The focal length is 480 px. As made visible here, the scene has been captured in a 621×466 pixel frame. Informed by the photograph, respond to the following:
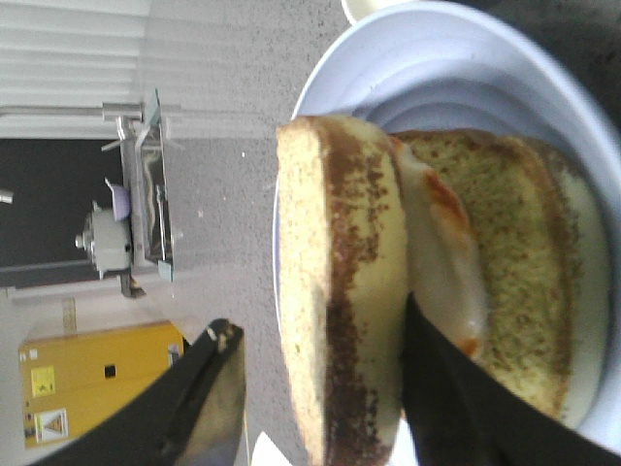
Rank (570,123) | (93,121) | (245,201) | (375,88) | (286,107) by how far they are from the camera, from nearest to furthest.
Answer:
(570,123) → (375,88) → (286,107) → (245,201) → (93,121)

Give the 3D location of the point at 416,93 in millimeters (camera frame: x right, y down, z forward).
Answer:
(45, -53, 199)

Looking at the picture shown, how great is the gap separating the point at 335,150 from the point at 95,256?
180.0 cm

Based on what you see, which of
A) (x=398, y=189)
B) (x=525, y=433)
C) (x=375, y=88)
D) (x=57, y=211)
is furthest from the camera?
(x=57, y=211)

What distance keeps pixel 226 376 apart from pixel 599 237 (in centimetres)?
9.3

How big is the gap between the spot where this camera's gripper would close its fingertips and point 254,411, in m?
0.329

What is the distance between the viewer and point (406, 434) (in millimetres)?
97

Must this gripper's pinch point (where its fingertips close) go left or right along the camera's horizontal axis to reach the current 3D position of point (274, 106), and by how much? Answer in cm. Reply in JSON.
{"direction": "left", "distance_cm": 2.7}

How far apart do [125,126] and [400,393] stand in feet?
3.721

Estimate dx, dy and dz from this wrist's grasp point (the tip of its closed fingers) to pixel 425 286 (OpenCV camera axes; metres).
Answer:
(0.030, -0.014, 0.019)

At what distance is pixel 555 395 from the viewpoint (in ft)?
0.392

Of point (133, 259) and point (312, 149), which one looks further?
point (133, 259)

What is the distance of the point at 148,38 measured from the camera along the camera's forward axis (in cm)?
93.9

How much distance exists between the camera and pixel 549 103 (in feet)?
0.481

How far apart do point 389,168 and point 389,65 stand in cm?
9.9

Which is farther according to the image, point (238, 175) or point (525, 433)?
point (238, 175)

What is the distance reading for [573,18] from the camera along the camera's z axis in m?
0.138

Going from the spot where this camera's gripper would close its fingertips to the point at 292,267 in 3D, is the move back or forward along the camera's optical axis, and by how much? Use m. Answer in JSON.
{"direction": "forward", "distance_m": 0.020}

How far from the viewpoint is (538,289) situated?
12.0 cm

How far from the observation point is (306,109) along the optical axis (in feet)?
0.760

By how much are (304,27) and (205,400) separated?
0.262 metres

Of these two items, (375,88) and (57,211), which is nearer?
(375,88)

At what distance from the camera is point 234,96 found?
17.10 inches

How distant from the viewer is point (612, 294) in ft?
0.387

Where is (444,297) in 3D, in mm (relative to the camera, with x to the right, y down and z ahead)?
(38, 21, 134)

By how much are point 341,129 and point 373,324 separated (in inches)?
1.78

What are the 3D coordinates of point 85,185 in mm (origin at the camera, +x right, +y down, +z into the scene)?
(-852, -138, 1849)
